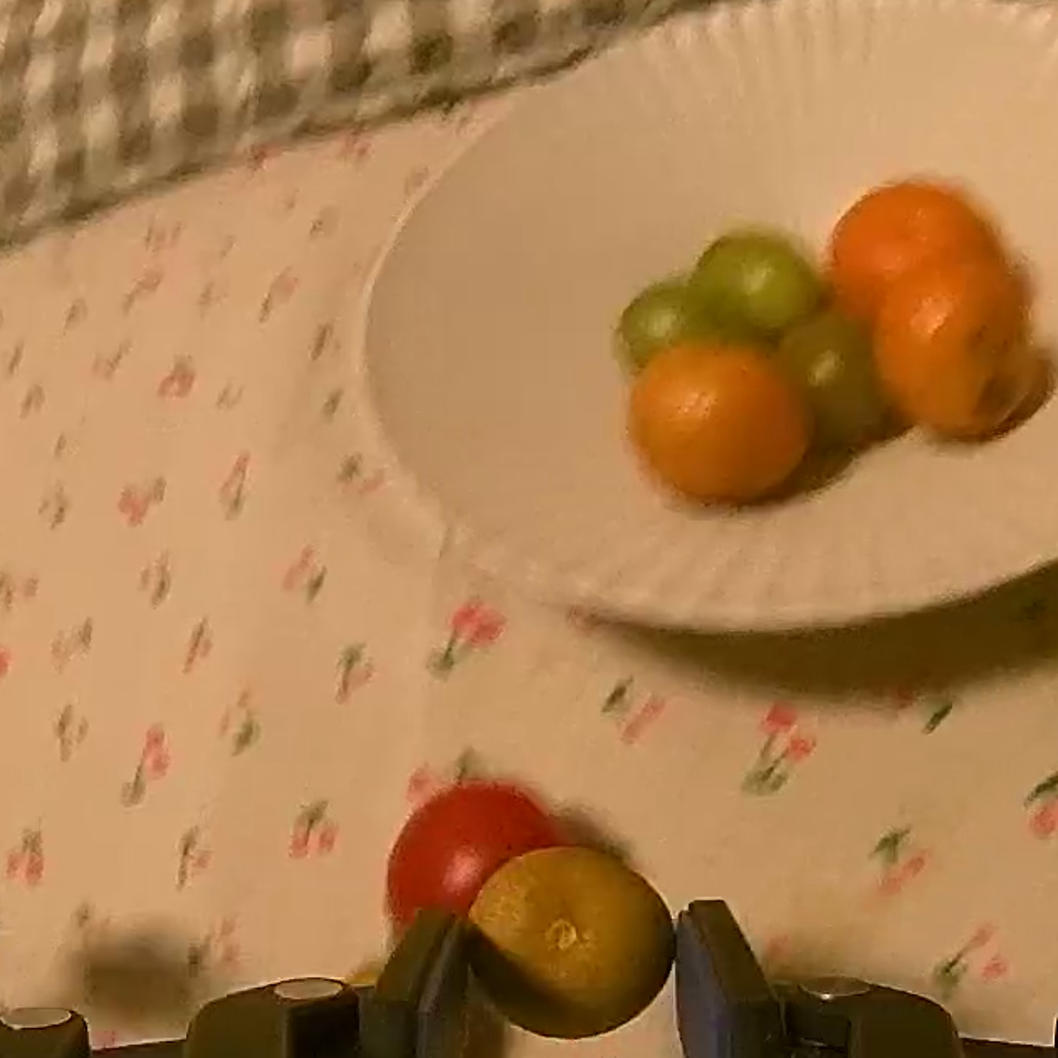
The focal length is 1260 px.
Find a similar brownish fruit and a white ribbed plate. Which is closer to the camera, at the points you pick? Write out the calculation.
Similar brownish fruit: at (573, 939), depth ≈ 13.1 cm
White ribbed plate: at (746, 113), depth ≈ 32.1 cm
Depths: 13.1 < 32.1
Closer: similar brownish fruit
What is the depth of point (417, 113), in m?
0.41
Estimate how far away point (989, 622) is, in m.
0.24
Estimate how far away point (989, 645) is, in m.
0.24
